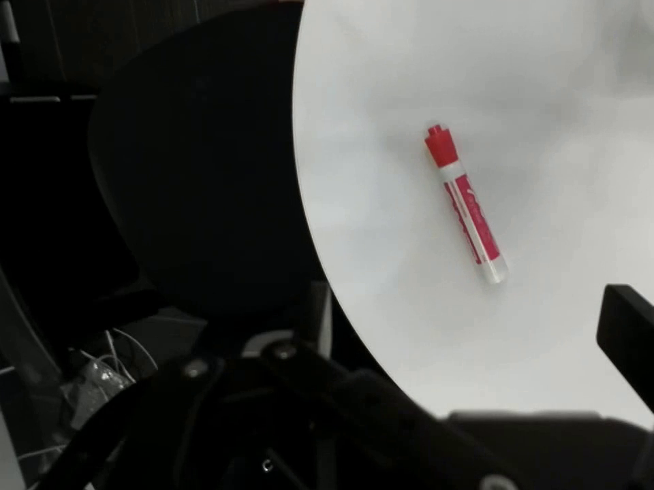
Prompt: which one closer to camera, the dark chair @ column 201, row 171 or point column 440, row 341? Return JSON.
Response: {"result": "point column 440, row 341"}

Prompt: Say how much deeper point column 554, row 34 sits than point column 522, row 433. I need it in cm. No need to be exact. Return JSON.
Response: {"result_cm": 22}

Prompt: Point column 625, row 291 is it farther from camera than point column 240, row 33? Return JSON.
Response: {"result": false}

